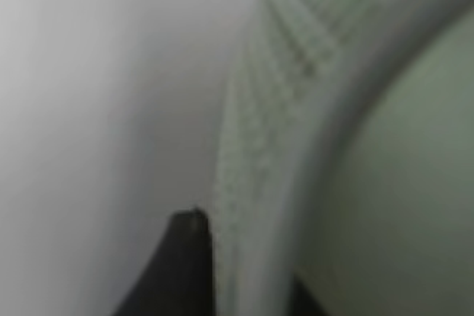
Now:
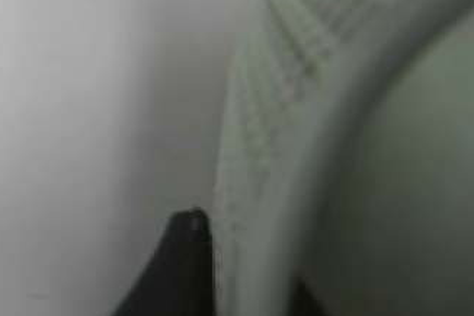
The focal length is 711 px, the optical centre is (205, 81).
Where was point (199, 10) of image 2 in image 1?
[183, 2]
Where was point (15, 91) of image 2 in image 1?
[21, 76]
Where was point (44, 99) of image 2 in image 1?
[47, 84]
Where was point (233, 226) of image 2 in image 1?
on the gripper
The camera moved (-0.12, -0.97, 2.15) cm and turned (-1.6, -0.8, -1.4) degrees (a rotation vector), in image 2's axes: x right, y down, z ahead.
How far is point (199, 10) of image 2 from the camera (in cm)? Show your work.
Match in image 1: (183, 2)
Lens distortion: small
With the camera's turn undone = (183, 2) rotated by (1.6, 0.8, 1.4) degrees = (195, -19)
Shift in y = -19 - 10 = -29 px
Pixels from centre = -19 - 81 = -100 px
Depth = (focal length · move down - pixels from centre · move ahead) / shift = (711 · (-0.97) - (-100) · 2.15) / (-29) = (-689.67 - (-215)) / (-29) = -474.67 / (-29) = 16.4 cm
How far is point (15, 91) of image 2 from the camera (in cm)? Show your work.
Match in image 1: (21, 76)
Lens distortion: small
With the camera's turn undone = (21, 76) rotated by (1.6, 0.8, 1.4) degrees = (32, 52)
Shift in y = 52 - 91 = -39 px
Pixels from centre = 52 - 81 = -29 px
Depth = (focal length · move down - pixels from centre · move ahead) / shift = (711 · (-0.97) - (-29) · 2.15) / (-39) = (-689.67 - (-62.35)) / (-39) = -627.32 / (-39) = 16.1 cm
